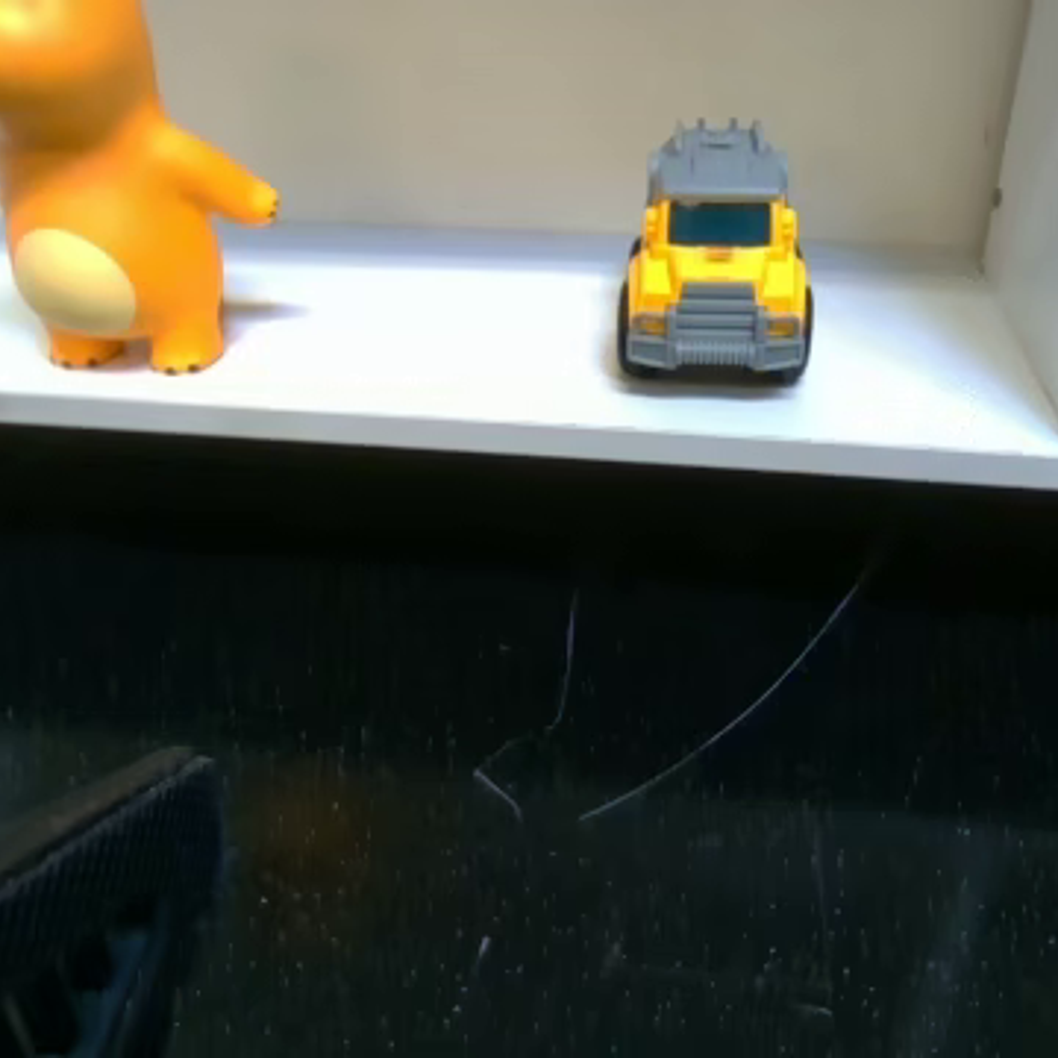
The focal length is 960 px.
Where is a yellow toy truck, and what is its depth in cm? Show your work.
Position in the image: (715, 292)
Edges: (633, 247), (800, 254)
Size in the image = sqrt((800 - 633)^2 + (254 - 247)^2) = 167 px
Actual size: about 5.2 cm
Depth = focal length * actual size / size in the image = 960 * 5.2 / 167 = 29.9 cm
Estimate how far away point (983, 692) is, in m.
0.330
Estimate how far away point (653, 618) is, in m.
0.364
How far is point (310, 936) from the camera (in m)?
0.254
